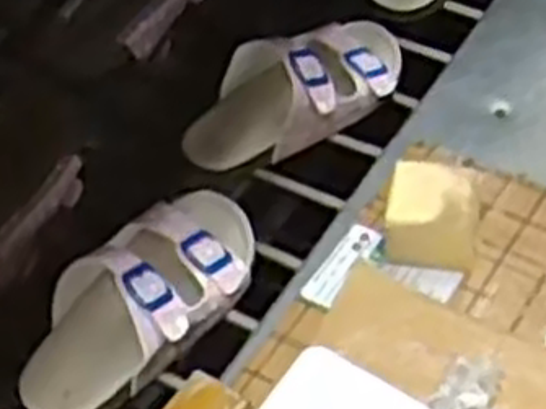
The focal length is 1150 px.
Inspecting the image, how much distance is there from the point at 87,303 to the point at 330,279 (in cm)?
16.7

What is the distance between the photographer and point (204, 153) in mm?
900

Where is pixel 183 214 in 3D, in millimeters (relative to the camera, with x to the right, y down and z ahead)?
(-65, 7, 834)

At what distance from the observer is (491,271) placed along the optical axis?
76.8 cm

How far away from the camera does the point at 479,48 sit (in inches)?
36.86

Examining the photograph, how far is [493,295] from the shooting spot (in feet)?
2.469

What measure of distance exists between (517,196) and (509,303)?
0.325 feet

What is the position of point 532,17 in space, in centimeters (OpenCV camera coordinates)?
(21.5, -15.5, 96.0)

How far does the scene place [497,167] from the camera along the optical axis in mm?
839

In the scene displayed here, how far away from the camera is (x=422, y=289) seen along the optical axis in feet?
2.489

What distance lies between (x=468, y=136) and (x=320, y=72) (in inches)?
5.16

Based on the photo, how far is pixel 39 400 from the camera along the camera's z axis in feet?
2.490

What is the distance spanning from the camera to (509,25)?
37.51 inches

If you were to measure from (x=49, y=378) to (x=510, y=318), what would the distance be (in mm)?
307

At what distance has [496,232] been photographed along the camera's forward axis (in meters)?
0.792

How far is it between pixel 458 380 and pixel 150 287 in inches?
8.57

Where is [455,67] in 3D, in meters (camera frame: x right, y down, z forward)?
(0.146, -0.109, 0.924)
